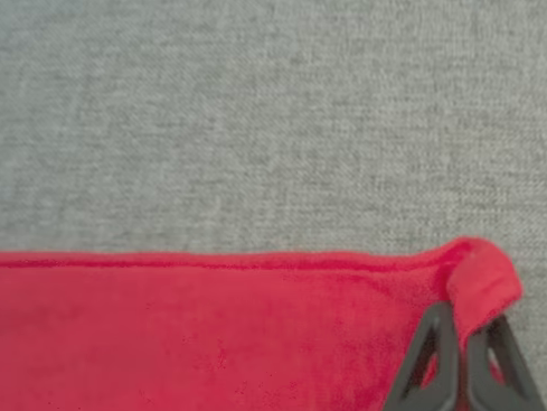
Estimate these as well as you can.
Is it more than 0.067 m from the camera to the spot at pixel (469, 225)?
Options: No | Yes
Yes
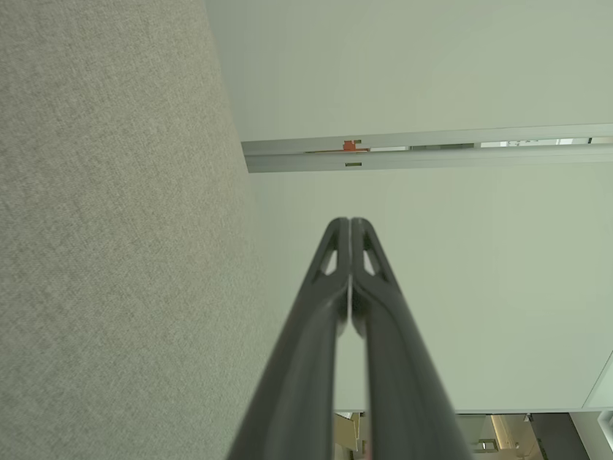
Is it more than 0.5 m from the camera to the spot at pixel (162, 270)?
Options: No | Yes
No
